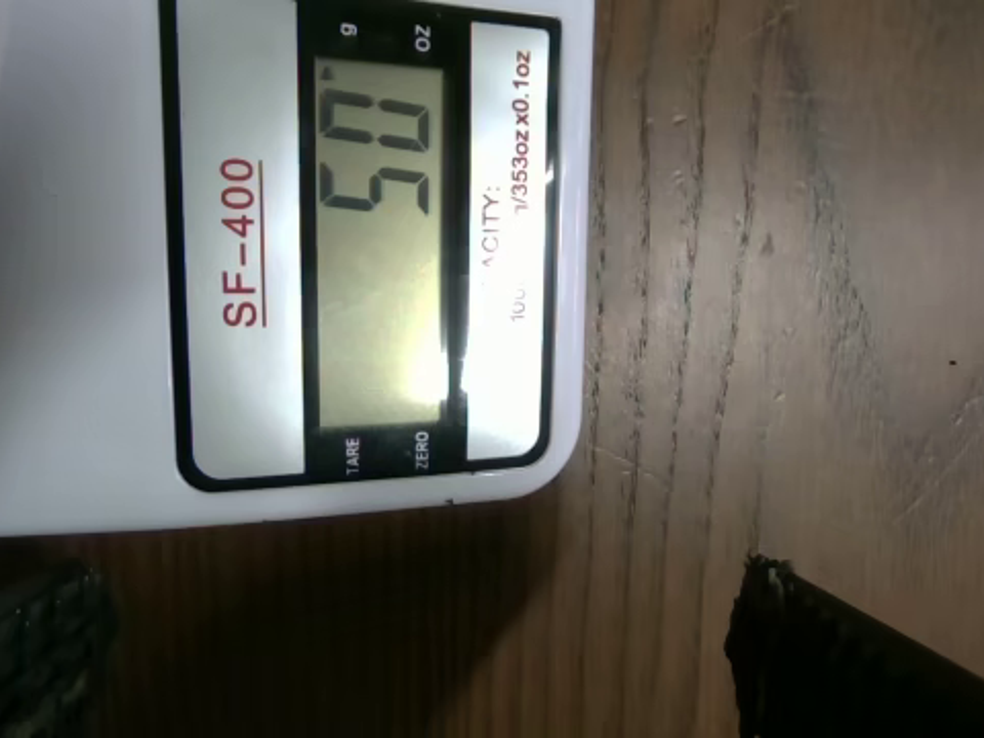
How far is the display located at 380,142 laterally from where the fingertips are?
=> Left by 0.006 m.
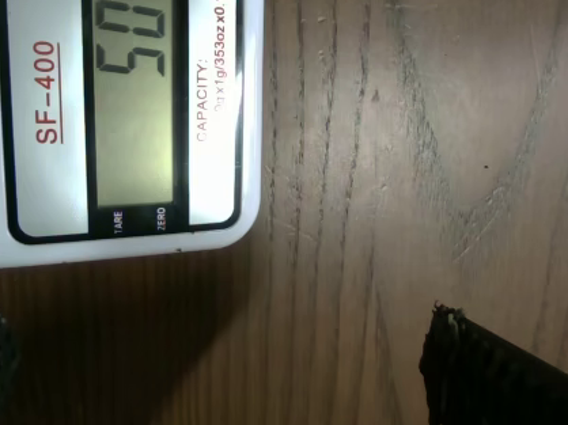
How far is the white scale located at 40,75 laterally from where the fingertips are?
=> Left by 0.039 m.
